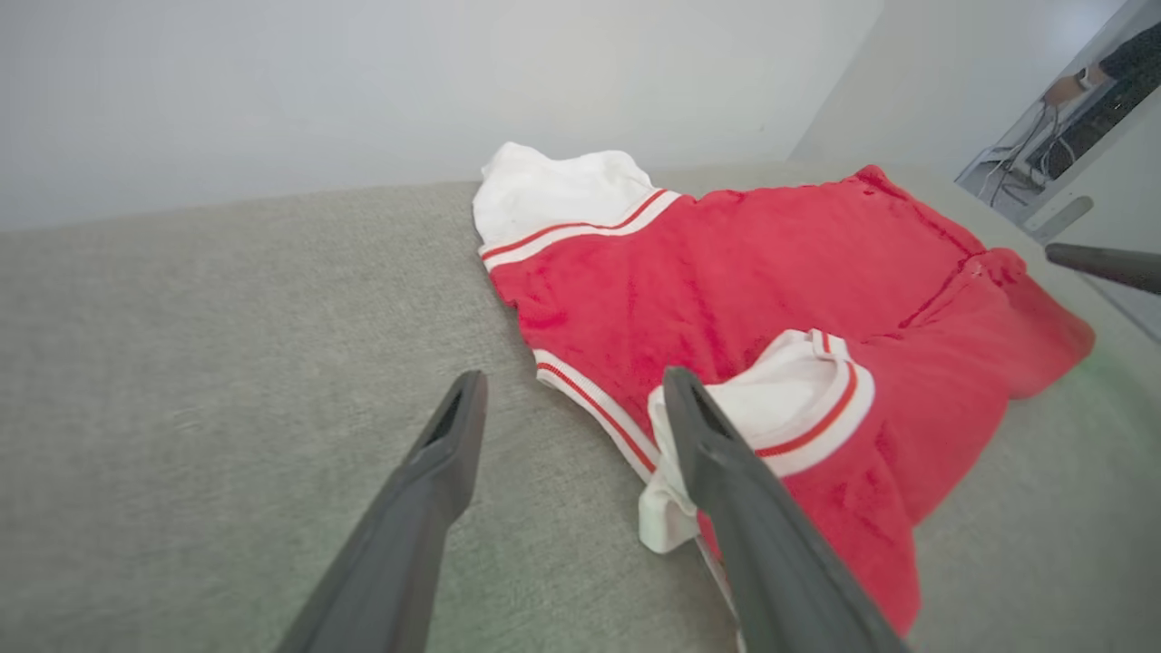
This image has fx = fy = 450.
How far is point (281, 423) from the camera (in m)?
0.188
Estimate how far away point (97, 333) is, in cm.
20.5
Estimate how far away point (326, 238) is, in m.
0.269
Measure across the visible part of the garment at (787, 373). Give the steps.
True size ≈ 32.9 cm
Edge pixels: (480, 186), (960, 478)
Size in pixels = √((960 - 480)² + (478 - 186)²) = 562 px
